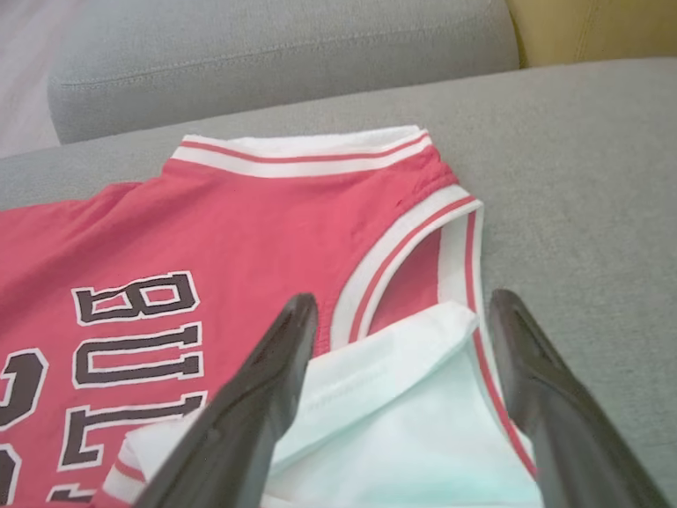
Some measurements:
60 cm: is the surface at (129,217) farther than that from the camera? Nope.
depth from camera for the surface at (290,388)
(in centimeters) 8.6 cm.
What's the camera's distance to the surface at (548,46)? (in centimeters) 46.2 cm.
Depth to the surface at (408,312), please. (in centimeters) 19.8 cm.
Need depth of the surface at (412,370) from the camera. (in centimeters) 16.9 cm.
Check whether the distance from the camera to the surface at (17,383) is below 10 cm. Nope.
